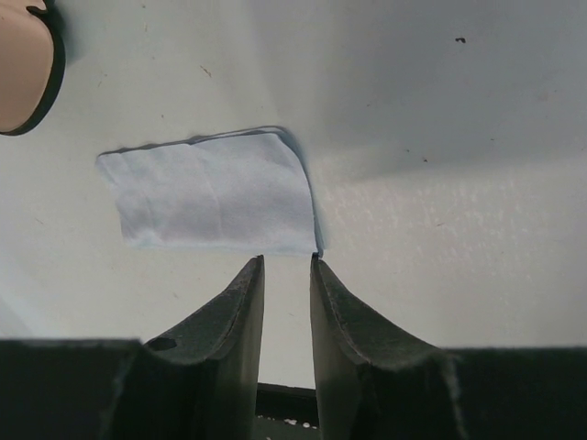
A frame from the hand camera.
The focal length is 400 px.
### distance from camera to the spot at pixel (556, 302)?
about 0.159 m

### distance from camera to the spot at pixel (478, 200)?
about 0.151 m

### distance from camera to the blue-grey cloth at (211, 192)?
about 0.210 m

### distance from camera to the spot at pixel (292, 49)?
about 0.151 m

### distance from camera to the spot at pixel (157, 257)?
about 0.267 m

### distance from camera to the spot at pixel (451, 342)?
about 0.194 m

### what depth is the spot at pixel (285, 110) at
about 0.166 m

